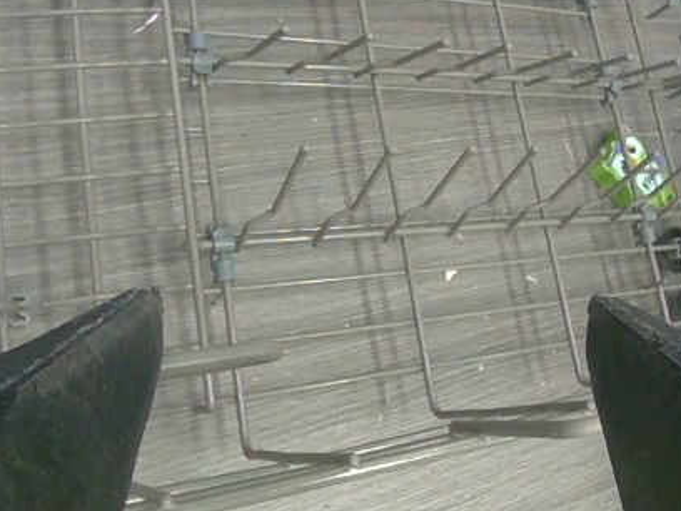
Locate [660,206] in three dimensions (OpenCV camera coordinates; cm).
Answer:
(24.9, -3.8, 54.4)

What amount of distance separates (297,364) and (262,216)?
8.7 centimetres

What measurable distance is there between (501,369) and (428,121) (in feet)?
0.570

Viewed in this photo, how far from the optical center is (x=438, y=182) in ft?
1.579

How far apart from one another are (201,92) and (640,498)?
0.348 meters

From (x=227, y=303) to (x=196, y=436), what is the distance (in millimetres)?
72

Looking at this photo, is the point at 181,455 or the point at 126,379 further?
the point at 181,455

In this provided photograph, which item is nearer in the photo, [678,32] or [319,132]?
[319,132]

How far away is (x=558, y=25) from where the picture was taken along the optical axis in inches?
22.12

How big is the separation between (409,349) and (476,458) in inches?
3.08

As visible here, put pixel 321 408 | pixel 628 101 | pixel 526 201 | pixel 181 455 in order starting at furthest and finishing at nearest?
pixel 628 101, pixel 526 201, pixel 321 408, pixel 181 455

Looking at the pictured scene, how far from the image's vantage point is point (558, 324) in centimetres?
49.3

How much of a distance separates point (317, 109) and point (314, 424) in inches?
7.62

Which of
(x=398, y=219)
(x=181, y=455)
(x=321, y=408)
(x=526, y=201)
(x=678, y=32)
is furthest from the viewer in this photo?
(x=678, y=32)

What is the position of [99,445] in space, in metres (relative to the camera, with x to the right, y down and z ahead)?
(-0.039, 0.031, 0.120)

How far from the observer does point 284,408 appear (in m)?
0.404

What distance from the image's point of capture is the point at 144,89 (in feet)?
1.362

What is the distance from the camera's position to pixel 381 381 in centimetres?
43.1

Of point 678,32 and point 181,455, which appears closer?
point 181,455

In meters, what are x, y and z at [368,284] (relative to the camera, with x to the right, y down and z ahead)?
(0.018, 0.018, 0.442)

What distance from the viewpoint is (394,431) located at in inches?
16.80

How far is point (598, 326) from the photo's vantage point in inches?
5.44

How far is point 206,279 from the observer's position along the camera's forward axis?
15.91 inches
